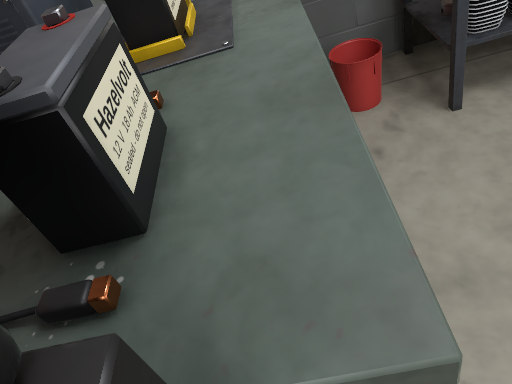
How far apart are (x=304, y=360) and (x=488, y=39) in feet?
5.881

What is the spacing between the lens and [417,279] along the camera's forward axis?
0.258m

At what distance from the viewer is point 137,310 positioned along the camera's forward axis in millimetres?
302

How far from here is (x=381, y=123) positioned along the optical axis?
186.0 cm

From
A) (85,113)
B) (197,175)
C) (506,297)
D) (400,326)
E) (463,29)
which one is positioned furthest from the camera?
(463,29)

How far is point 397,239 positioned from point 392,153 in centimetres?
149.7

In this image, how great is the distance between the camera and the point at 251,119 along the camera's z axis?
45.4 cm

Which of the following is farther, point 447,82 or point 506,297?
point 447,82

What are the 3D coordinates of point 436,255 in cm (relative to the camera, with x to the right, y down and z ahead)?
(57.3, 20.1, 129.3)

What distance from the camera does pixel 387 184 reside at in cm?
157.4

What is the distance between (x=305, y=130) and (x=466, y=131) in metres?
1.508

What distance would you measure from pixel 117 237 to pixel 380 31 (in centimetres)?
221.8

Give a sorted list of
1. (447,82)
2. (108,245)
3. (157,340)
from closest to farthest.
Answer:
(157,340), (108,245), (447,82)

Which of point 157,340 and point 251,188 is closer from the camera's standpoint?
point 157,340

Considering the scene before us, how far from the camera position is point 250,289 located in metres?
0.288

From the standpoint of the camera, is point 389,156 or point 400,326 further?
point 389,156

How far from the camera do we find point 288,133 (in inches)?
16.31

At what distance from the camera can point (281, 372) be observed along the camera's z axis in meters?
0.239

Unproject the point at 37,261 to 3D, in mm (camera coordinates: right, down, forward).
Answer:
(-202, 64, 376)

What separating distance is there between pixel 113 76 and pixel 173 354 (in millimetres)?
247

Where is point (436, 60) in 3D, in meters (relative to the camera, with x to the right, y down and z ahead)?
(0.937, -0.683, 2.115)

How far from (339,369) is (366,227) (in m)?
0.107

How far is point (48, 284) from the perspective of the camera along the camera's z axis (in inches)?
13.76
